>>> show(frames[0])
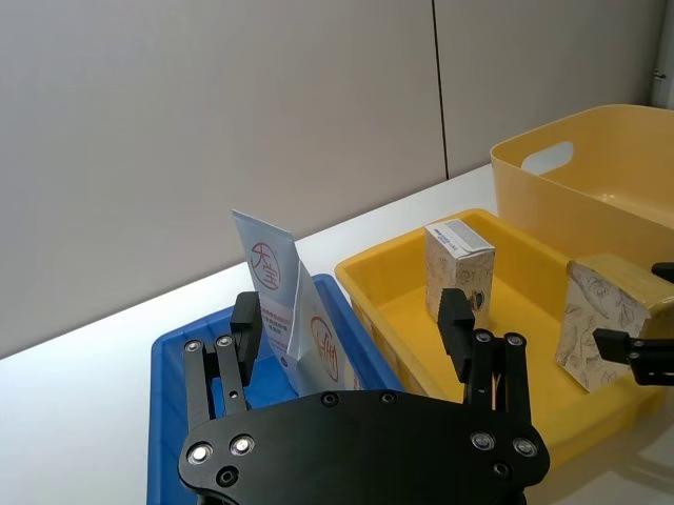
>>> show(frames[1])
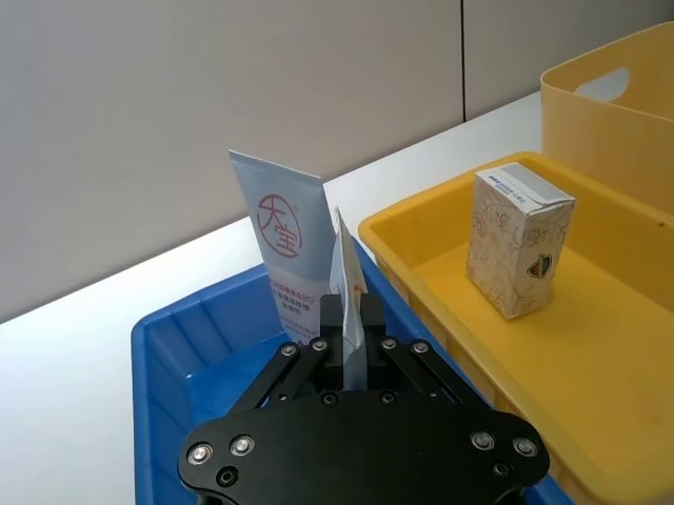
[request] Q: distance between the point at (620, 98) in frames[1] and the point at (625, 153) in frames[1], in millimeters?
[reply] 165 millimeters
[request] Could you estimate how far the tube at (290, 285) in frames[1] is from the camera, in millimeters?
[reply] 237 millimeters
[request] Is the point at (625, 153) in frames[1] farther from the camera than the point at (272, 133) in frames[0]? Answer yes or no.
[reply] No
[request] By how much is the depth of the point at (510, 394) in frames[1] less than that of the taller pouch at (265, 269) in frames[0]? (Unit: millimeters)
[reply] 78 millimeters
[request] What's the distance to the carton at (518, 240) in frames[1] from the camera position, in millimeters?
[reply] 264 millimeters
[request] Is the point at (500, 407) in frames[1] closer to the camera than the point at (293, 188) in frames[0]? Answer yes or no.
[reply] Yes
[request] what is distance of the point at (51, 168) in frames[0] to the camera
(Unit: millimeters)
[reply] 450 millimeters
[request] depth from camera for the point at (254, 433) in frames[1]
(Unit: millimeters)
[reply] 105 millimeters
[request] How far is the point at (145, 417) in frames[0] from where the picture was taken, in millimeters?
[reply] 398 millimeters
